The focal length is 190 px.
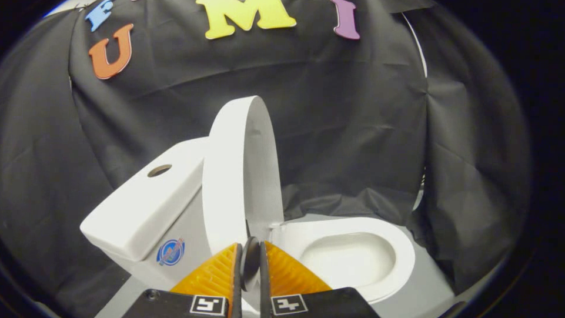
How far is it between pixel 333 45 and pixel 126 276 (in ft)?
5.75

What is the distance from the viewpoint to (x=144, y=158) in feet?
2.66

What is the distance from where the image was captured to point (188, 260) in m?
0.21

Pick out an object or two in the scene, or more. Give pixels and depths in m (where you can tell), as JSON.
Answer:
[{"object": "white toilet lid", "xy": [237, 173]}, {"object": "round sticker", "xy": [171, 251], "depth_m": 0.182}, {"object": "tank", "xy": [144, 212], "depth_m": 0.165}]

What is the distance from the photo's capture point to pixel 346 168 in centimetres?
107.2

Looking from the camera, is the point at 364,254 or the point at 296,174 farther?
the point at 296,174

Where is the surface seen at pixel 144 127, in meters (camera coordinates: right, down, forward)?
(-0.680, -0.199, 0.753)

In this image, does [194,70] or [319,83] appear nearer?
[194,70]

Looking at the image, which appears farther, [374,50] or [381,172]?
[381,172]

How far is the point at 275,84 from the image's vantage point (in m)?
0.81

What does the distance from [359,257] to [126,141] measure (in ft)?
3.92

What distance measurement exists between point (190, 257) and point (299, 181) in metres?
0.94

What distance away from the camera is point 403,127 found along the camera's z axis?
83.2cm

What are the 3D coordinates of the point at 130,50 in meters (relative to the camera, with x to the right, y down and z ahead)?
(-0.695, -0.641, 0.530)

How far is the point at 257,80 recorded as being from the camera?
77.9 centimetres

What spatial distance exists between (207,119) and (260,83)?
0.31 m

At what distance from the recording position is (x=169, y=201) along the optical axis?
0.666ft

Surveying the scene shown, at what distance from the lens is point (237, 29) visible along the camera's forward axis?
24.44 inches
